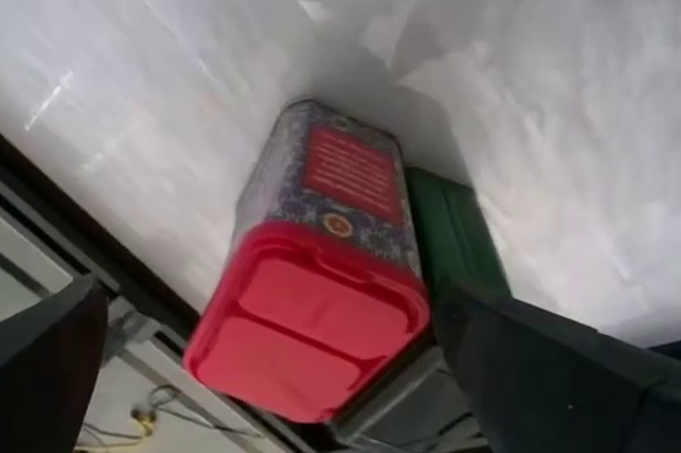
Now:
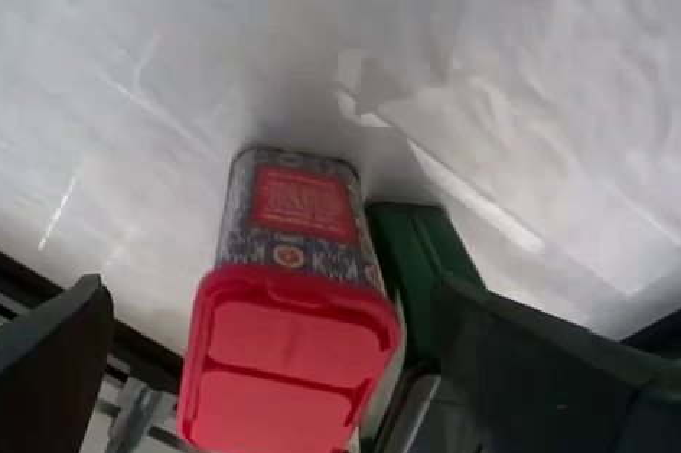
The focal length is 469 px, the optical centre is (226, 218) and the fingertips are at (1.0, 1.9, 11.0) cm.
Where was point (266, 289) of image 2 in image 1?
[314, 254]
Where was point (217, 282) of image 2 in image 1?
[266, 237]
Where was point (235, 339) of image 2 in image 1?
[269, 294]
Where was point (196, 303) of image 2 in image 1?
[238, 252]
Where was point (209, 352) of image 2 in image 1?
[240, 300]
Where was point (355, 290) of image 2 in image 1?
[397, 272]
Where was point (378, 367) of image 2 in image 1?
[397, 346]
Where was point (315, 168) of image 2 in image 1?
[365, 137]
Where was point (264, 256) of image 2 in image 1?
[315, 220]
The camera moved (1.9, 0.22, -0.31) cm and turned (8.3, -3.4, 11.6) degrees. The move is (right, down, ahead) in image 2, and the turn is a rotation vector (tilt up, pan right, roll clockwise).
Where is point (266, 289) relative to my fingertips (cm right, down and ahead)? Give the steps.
In image 1: (314, 254)
Lens distortion: small
Corrected for the turn = (314, 254) rotated by (-8.3, 3.4, -11.6) degrees = (358, 302)
Parallax in x = 358 - 266 = 92 px
Pixels from centre = 358 - 226 = 132 px
Depth = (focal length × move right - pixels from centre × move ahead) / parallax = (469 × 1.9 - 132 × (-0.31)) / 92 = (891.1 - (-40.92)) / 92 = 932.02 / 92 = 10.1 cm
Right of the camera = (x - centre x) × depth / focal length = (266 - 226) × 10.1 / 469 = 0.9 cm
Down from the camera = (y - centre y) × depth / focal length = (289 - 218) × 10.1 / 469 = 1.5 cm
From the fingertips = (right, down, depth) - fingertips = (0.9, 1.5, 10.1) - (1.0, 1.9, 11.0) = (-0.1, -0.4, -0.9) cm
If I closed now, would that point be between the fingertips? yes
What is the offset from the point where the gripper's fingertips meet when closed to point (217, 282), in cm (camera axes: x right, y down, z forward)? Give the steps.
In image 1: (266, 237)
Lens distortion: small
Corrected for the turn = (266, 237) rotated by (-8.3, 3.4, -11.6) degrees = (305, 294)
Parallax in x = 305 - 217 = 88 px
Pixels from centre = 305 - 226 = 79 px
Depth = (focal length × move right - pixels from centre × move ahead) / parallax = (469 × 1.9 - 79 × (-0.31)) / 88 = (891.1 - (-24.49)) / 88 = 915.59 / 88 = 10.4 cm
Right of the camera = (x - centre x) × depth / focal length = (217 - 226) × 10.4 / 469 = -0.2 cm
Down from the camera = (y - centre y) × depth / focal length = (282 - 218) × 10.4 / 469 = 1.4 cm
From the fingertips = (right, down, depth) - fingertips = (-0.2, 1.4, 10.4) - (1.0, 1.9, 11.0) = (-1.2, -0.5, -0.6) cm
If I closed now, would that point be between the fingertips? yes
